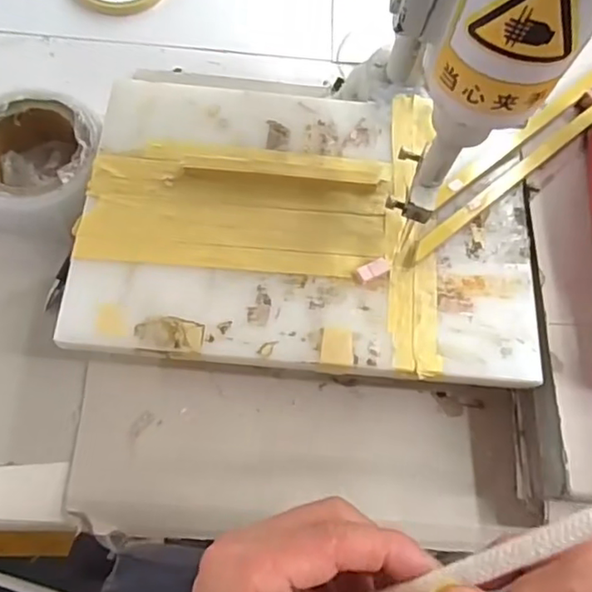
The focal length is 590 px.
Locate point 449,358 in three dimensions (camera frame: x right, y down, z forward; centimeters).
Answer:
(9.4, 3.8, 36.9)

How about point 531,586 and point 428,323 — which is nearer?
point 531,586

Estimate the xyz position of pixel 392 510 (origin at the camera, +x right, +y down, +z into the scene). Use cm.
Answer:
(6.3, 14.2, 40.2)

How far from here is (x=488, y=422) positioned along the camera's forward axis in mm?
421

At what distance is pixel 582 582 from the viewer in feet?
0.693

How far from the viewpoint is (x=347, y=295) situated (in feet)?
1.247

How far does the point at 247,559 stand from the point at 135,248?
0.715 feet

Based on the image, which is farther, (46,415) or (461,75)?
(46,415)

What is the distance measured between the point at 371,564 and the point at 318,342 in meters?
0.153

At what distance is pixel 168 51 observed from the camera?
20.14 inches

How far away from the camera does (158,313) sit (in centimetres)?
36.4

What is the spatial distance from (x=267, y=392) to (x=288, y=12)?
0.344 meters

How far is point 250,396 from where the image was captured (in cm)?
41.1

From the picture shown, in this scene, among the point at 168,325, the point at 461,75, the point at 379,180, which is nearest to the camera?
the point at 461,75

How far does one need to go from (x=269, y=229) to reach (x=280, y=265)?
28 mm

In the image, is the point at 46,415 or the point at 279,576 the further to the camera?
the point at 46,415

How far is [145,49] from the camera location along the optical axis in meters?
0.510

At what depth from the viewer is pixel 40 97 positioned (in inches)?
16.80

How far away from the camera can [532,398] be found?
39.9cm

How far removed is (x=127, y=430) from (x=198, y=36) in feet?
1.133

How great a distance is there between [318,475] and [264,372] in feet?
0.255

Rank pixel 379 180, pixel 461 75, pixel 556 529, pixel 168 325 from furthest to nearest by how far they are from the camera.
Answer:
1. pixel 379 180
2. pixel 168 325
3. pixel 461 75
4. pixel 556 529

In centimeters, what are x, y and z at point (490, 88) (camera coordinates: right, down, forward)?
(8.0, -8.6, 24.3)
